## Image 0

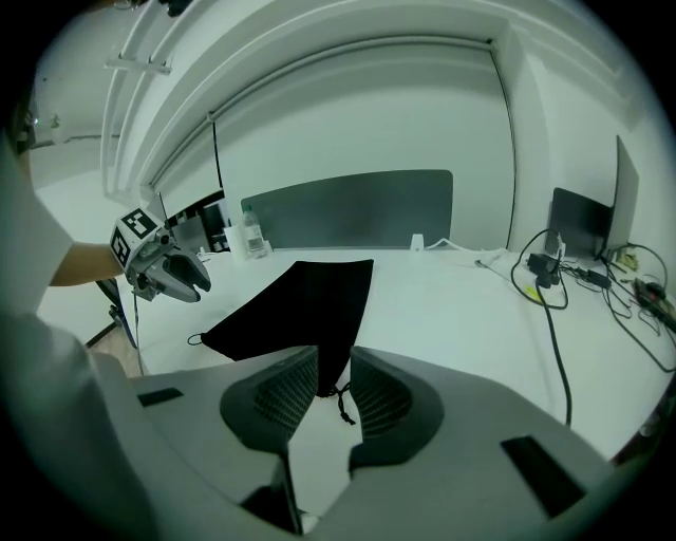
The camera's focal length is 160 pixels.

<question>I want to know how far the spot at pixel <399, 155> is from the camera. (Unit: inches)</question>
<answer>22.9 inches</answer>
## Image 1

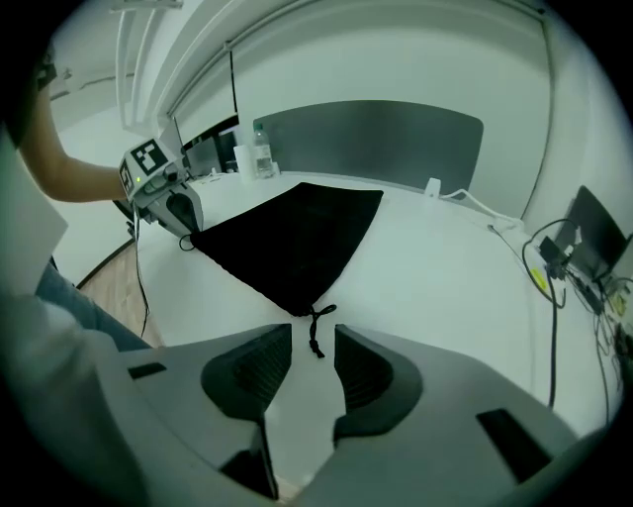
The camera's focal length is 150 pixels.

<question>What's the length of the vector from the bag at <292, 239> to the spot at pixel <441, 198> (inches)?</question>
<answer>17.7 inches</answer>
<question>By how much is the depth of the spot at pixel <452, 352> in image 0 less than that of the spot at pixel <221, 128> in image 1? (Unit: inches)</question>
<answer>37.4 inches</answer>
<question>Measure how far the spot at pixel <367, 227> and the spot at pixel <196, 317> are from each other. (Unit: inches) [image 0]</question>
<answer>21.4 inches</answer>
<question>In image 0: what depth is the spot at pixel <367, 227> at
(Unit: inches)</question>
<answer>20.2 inches</answer>
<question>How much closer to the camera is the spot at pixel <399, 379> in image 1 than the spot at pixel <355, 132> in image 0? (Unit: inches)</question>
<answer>21.6 inches</answer>
